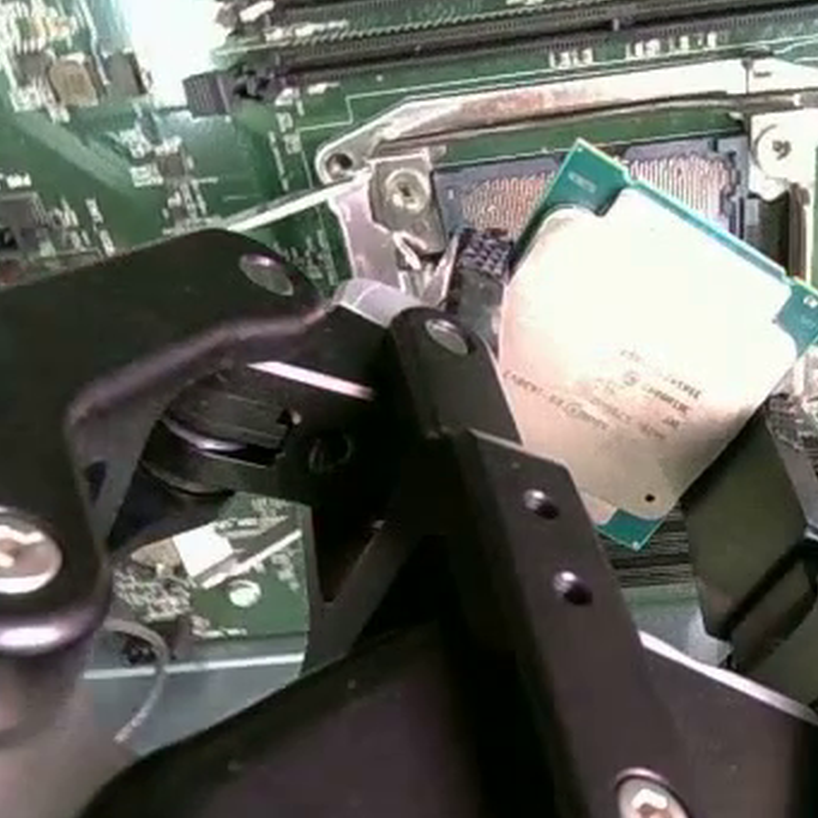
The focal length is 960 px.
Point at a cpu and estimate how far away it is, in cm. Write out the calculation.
Pixel: (651, 344)
Opposite edges: (507, 275), (738, 430)
Size in pixels = √((738 - 507)² + (430 - 275)²) = 278 px
True size ≈ 4.5 cm
Distance from the camera = focal length · true size / size in pixels = 960 · 4.5 / 278 = 15.5 cm
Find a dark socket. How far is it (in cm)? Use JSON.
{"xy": [504, 197], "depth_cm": 18.3}
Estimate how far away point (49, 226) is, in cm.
19.0
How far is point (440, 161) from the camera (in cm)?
18.0
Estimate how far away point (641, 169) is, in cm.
17.9
